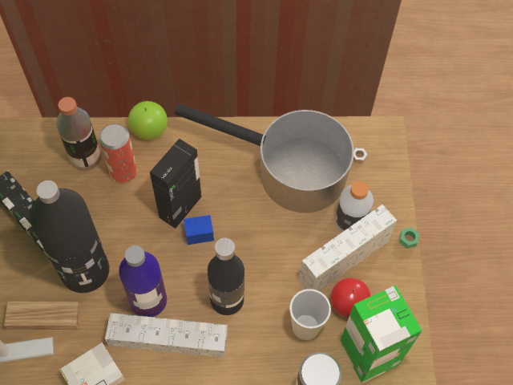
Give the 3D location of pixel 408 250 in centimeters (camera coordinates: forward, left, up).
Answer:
(144.3, -27.9, -10.7)

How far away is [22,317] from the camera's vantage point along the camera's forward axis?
1.35 m

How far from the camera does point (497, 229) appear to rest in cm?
213.7

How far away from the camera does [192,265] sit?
142.2 centimetres

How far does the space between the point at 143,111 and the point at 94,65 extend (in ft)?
1.31

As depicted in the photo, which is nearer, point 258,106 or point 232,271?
point 232,271

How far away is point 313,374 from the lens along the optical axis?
1.21 meters

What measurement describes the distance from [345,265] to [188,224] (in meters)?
0.29

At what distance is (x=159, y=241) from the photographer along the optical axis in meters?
1.44

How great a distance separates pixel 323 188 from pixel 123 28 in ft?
2.05

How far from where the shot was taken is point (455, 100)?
7.646 ft

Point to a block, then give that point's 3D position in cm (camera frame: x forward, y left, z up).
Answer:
(42, 315), at (135.0, 36.7, -21.1)

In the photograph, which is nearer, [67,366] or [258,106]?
[67,366]

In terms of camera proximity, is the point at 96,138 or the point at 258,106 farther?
the point at 258,106

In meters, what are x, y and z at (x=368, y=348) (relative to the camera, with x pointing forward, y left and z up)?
(1.207, -0.172, -0.239)

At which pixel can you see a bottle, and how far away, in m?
(226, 278), 1.243 m

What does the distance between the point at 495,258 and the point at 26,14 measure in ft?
4.35

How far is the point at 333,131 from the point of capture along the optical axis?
4.882ft

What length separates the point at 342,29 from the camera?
1.73 meters
